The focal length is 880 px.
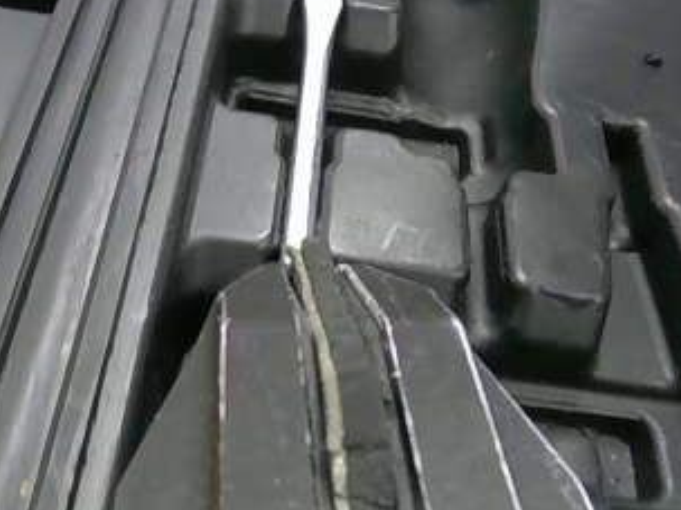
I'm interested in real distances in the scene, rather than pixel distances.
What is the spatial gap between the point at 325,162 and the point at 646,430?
6.1cm

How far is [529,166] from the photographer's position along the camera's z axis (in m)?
0.14

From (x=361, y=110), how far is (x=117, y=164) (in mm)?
51

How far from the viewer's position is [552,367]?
121 millimetres

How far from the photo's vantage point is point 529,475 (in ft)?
0.20

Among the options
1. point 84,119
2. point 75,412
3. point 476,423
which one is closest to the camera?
point 476,423

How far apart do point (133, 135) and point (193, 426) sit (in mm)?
62

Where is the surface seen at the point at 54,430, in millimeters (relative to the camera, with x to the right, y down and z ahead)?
(-29, 18, 86)

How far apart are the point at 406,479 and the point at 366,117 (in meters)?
0.10

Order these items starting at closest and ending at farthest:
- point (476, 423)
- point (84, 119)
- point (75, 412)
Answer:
point (476, 423), point (75, 412), point (84, 119)

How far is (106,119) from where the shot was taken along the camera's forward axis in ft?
0.39

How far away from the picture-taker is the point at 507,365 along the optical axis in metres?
0.12

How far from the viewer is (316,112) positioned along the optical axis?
13.9 cm

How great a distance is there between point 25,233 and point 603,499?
79mm

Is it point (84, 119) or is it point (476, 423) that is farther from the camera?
point (84, 119)

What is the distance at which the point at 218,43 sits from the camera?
0.14 m

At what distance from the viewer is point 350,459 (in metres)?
0.06

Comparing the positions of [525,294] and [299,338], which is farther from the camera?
[525,294]

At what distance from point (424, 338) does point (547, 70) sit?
3.67 inches

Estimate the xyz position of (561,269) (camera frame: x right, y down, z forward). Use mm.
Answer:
(30, 2, 124)

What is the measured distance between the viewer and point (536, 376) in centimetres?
12.1

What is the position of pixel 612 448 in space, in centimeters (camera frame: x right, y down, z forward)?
(3.6, 2.6, 11.8)

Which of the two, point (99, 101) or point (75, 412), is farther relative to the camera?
point (99, 101)
